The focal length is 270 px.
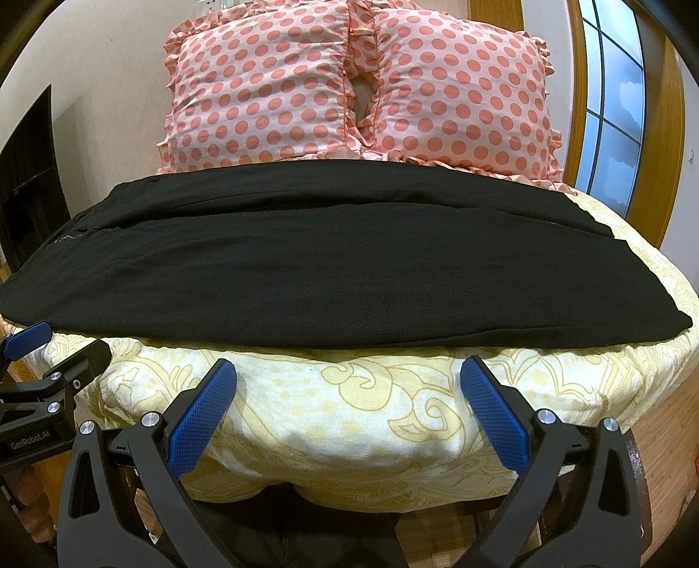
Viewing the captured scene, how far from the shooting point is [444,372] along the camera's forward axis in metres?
0.110

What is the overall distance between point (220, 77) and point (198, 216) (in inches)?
15.59

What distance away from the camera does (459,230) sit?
20.4cm

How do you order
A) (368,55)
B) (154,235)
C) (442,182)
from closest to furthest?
1. (154,235)
2. (442,182)
3. (368,55)

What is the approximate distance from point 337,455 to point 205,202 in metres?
0.283

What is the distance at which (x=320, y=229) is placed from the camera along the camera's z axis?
0.692 ft

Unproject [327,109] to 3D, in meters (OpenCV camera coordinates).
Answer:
(-0.040, -0.338, 0.439)

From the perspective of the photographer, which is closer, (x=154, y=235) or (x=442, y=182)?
(x=154, y=235)

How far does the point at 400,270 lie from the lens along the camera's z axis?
164mm

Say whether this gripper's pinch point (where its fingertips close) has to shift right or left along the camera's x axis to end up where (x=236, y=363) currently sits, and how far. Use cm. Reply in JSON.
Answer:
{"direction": "left", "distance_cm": 5.3}

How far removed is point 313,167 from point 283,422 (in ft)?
1.020

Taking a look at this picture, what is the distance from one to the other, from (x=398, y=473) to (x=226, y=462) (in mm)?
73

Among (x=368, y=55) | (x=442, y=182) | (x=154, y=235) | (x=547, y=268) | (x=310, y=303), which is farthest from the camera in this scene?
(x=368, y=55)

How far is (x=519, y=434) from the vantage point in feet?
0.189

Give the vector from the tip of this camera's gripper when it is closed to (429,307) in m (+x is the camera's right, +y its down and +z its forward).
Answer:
(0.041, -0.025, 0.005)

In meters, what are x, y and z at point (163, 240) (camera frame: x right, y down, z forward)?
(-0.179, -0.043, 0.213)

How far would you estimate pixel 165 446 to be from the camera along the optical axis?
0.053 m

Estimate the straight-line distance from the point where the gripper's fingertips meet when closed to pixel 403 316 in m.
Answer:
0.033

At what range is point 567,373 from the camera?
107mm

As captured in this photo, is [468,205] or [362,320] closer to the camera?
[362,320]

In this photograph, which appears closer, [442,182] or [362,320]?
[362,320]

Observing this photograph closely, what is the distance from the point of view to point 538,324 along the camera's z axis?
12.0 centimetres

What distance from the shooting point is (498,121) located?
1.244 ft

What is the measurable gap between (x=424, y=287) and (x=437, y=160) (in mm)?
406

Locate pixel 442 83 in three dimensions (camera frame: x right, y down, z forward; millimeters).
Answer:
(172, -368, 369)

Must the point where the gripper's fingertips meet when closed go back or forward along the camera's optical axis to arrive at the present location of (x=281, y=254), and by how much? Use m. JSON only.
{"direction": "forward", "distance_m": 0.051}

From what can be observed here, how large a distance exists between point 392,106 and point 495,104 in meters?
0.203
